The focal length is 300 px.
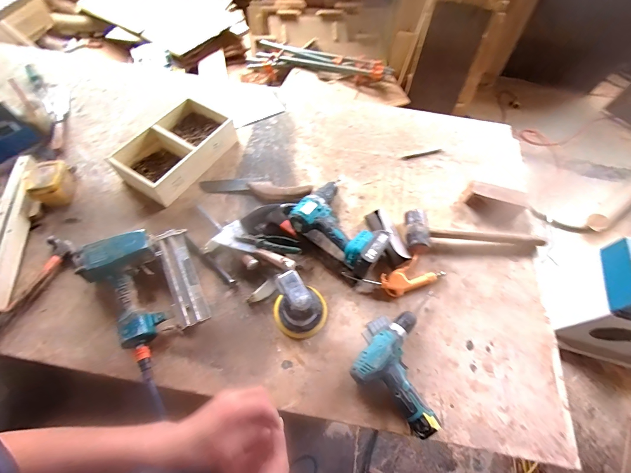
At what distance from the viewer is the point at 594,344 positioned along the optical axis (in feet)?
4.71

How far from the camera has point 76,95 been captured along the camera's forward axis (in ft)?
3.49

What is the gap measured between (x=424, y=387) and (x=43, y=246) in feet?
3.11

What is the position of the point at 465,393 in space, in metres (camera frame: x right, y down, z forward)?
(0.313, 0.327, 0.630)

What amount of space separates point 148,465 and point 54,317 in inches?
19.64

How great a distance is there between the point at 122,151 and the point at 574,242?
2225 millimetres

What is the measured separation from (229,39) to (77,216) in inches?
69.12

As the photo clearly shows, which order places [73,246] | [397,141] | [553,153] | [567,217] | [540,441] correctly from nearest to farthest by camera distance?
[540,441]
[73,246]
[397,141]
[567,217]
[553,153]

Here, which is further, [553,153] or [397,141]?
[553,153]

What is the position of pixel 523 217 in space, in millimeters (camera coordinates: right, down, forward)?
(569, -51, 826)

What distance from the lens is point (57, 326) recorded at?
0.66 m

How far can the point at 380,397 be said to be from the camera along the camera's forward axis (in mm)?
618

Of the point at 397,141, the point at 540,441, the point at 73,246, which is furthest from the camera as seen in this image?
the point at 397,141

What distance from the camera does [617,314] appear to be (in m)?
1.20

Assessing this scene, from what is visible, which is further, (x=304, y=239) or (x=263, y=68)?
(x=263, y=68)

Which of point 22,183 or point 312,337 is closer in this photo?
point 312,337

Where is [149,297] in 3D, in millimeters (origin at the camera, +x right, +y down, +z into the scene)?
(-375, 139, 683)

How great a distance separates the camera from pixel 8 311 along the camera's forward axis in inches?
25.69

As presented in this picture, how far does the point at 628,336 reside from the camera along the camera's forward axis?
1389mm

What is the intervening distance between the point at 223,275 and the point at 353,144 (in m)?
0.56

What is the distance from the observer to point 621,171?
2052 millimetres

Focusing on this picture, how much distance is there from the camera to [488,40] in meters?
1.83

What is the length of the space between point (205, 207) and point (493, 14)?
76.92 inches
